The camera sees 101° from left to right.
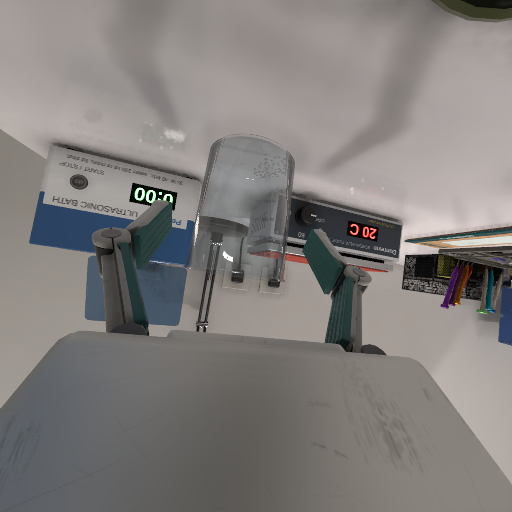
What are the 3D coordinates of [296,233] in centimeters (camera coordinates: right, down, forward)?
(5.0, -2.8, 25.5)

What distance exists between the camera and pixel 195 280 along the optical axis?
626 mm

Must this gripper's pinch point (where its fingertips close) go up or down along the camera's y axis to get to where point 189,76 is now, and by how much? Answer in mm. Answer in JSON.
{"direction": "up", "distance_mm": 81}

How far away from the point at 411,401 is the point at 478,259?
2.058 feet

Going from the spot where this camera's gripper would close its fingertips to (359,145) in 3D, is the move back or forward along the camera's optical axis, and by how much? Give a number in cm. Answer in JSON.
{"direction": "back", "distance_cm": 1.9}

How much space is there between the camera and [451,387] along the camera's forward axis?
89.1cm

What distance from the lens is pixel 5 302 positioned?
0.509 m

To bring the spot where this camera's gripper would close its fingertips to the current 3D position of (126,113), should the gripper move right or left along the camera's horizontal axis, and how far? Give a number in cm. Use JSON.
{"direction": "left", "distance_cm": 8.6}

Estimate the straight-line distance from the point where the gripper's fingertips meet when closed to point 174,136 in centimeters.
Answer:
10.1

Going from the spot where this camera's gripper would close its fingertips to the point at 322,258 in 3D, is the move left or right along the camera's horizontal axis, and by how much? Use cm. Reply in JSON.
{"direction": "right", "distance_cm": 6.0}

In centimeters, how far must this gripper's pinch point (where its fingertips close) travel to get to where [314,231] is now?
6.1

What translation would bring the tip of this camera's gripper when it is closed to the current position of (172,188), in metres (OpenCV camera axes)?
(-0.087, -0.061, 0.073)

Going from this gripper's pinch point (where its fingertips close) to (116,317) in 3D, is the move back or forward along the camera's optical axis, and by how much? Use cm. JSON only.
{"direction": "back", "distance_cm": 9.4}

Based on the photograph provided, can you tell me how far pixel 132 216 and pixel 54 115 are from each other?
0.322 feet

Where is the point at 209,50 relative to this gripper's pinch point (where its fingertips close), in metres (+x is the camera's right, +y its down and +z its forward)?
(-0.012, -0.080, -0.071)

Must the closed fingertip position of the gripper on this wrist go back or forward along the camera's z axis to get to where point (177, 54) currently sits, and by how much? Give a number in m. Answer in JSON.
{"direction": "back", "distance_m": 0.067}

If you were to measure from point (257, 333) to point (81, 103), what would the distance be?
64.7 centimetres

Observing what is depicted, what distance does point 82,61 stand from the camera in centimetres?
11.6

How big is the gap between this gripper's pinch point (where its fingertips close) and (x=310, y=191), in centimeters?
12.2

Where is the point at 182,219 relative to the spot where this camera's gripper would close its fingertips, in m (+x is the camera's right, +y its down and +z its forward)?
(-0.076, -0.025, 0.075)
